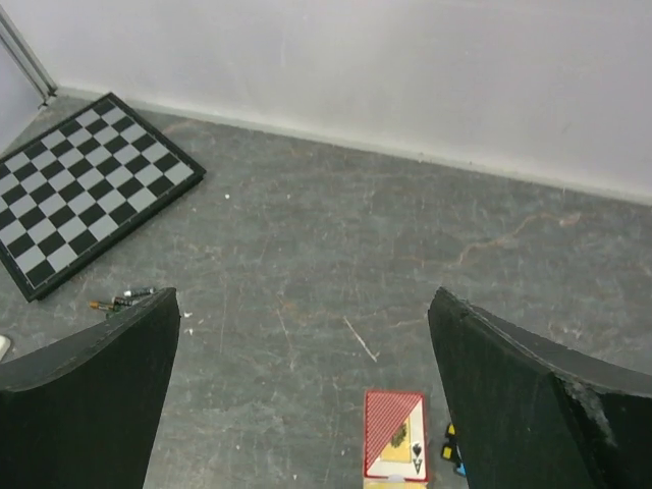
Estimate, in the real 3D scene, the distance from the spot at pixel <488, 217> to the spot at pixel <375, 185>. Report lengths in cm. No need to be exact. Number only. 17
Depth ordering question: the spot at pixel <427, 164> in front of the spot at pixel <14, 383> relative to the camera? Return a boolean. false
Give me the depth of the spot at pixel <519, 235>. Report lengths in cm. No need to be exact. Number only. 62
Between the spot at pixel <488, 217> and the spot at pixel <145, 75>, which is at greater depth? spot at pixel <145, 75>
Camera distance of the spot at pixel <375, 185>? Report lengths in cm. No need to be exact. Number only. 68
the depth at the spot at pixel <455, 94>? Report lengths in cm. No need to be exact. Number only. 62
